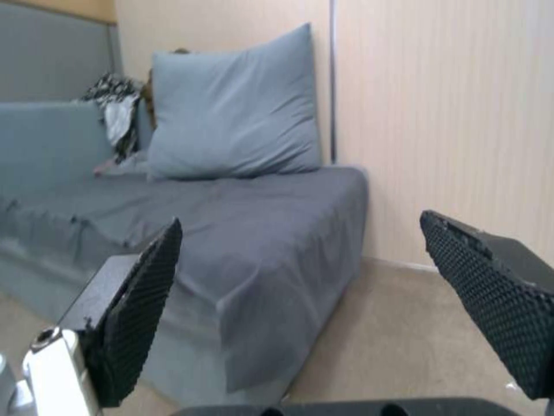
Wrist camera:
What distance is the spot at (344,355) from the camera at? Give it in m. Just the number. 0.665
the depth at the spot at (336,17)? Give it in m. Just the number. 0.970
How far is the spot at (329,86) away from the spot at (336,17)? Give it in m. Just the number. 0.173
